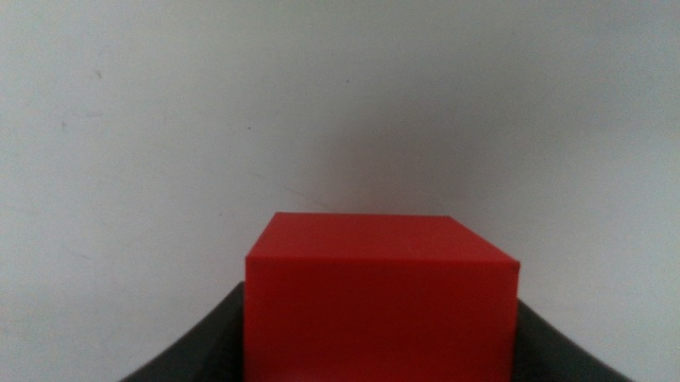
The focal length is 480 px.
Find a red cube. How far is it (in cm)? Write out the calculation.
Location: (380, 291)
Edge pixels: (245, 297), (516, 297)
Size in the image = 516 - 245 = 271 px
True size ≈ 5.3 cm
Distance from the camera = focal length × true size / size in the image = 480 × 5.3 / 271 = 9.4 cm
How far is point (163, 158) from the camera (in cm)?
15.9
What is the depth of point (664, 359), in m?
0.167
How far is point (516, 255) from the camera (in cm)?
16.4
